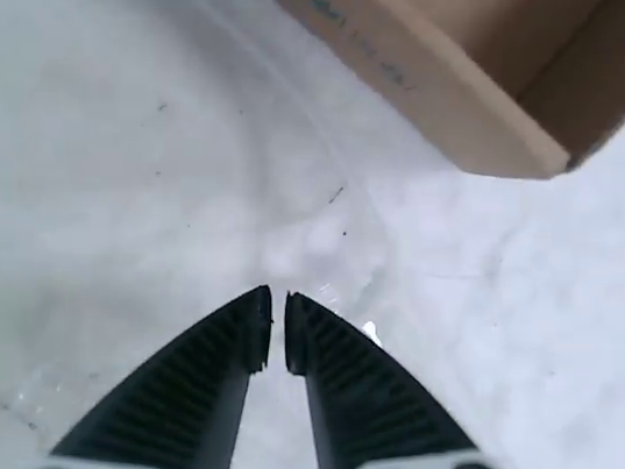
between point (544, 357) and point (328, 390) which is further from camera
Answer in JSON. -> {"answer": "point (544, 357)"}
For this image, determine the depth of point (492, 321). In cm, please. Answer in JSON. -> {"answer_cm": 17.3}
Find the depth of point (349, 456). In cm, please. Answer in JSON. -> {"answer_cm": 8.5}
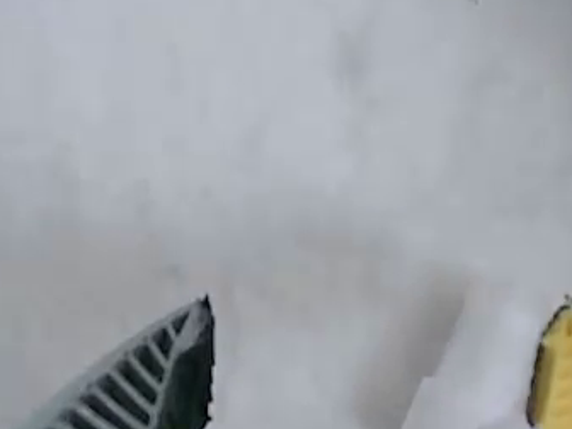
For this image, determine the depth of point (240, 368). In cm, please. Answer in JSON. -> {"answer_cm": 17.7}
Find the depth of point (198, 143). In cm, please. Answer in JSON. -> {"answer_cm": 19.1}
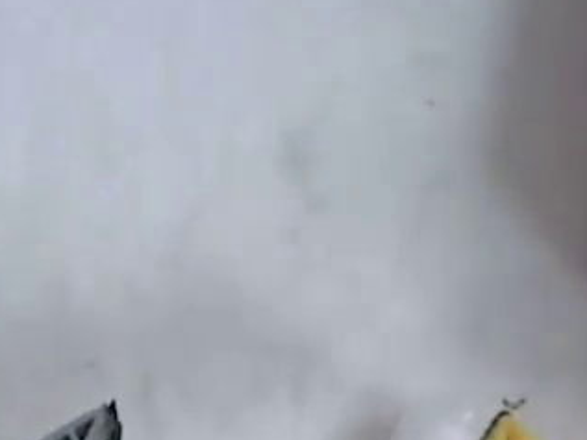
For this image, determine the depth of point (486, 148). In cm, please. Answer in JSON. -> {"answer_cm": 20.5}
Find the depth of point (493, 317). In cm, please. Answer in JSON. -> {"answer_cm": 19.1}
